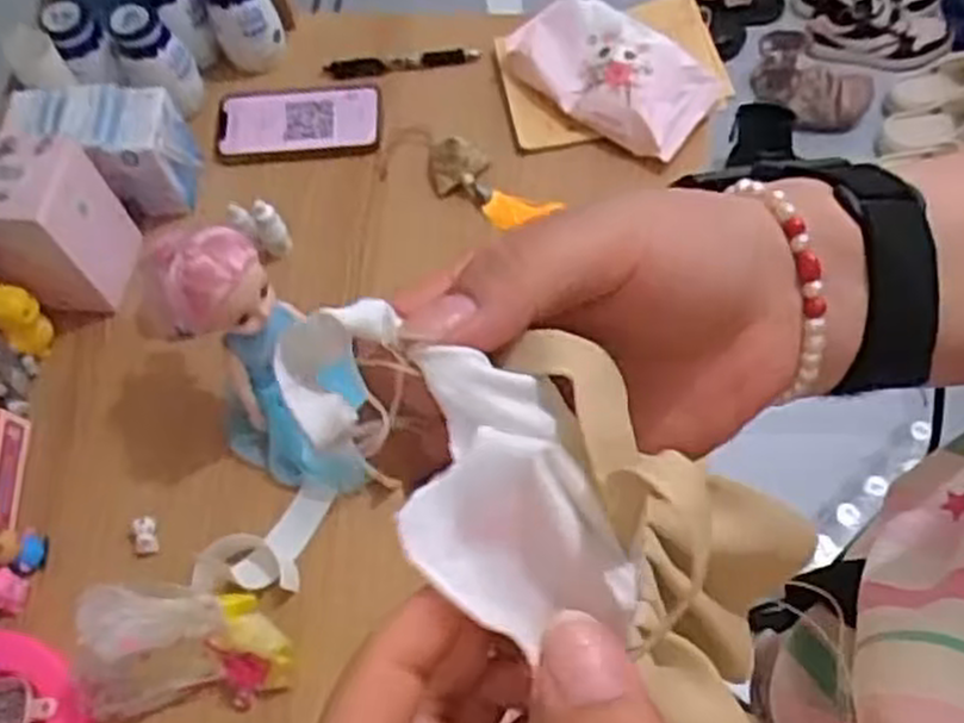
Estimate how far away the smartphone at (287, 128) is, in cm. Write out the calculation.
Edge pixels: (217, 129), (381, 118)
Physical size across the line of sight ≈ 15.1 cm
Size in the image = √((381 − 217)² + (129 − 118)²) = 164 px
Focal length ≈ 950 px
Depth = focal length × physical size / size in the image = 950 × 15.1 / 164 = 87.5 cm
